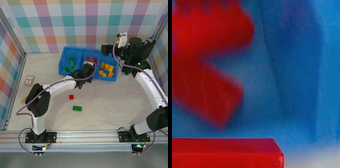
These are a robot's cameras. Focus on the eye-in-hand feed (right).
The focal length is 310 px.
Question: Quick one: how much further out is the spot at column 322, row 151 than the spot at column 320, row 78? No need to be exact.
Answer: 3 inches

Question: Quick one: how much further out is the spot at column 272, row 49 than the spot at column 322, row 52? No need to be exact.
Answer: 4 inches

Question: Quick one: how much further out is the spot at column 283, row 112 than the spot at column 299, row 27? No need to be exact.
Answer: 3 inches

